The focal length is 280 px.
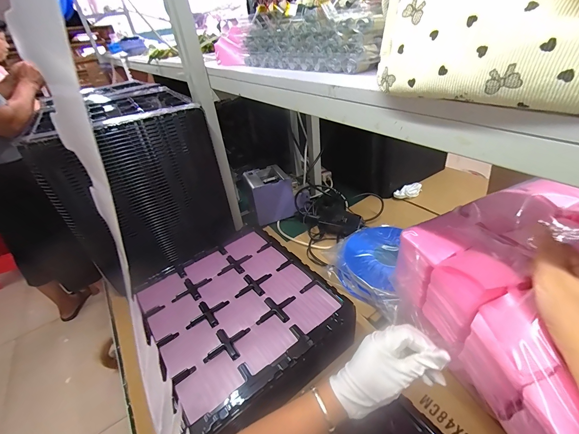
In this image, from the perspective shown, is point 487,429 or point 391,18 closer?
point 391,18

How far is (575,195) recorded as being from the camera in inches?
15.89

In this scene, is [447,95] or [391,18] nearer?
[447,95]

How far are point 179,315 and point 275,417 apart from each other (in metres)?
0.280

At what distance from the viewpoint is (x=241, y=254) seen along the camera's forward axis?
0.670 metres

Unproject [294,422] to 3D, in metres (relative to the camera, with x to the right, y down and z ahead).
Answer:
(0.007, 0.254, 0.355)

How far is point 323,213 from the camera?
0.891m

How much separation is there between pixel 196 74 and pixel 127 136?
232mm

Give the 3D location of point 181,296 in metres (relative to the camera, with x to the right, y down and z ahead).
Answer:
(-0.225, 0.166, 0.594)

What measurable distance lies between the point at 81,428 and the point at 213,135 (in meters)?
1.314

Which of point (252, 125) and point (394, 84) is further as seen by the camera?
point (252, 125)

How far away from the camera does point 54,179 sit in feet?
3.553

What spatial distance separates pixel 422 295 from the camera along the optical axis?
458 millimetres

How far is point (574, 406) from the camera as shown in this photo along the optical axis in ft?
0.853

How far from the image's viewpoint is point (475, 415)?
44.4 cm

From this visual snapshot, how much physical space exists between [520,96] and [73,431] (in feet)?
5.539

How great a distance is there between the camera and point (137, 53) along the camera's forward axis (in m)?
1.466

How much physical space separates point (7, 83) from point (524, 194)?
1842mm

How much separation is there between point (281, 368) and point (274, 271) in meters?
0.213

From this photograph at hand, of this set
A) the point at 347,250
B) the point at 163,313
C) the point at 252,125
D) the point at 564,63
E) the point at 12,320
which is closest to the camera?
the point at 564,63

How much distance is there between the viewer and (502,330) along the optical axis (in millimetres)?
309

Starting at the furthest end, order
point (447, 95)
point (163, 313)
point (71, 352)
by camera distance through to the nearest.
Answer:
point (71, 352), point (163, 313), point (447, 95)

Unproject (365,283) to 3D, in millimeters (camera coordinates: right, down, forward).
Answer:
(158, 139, 596)
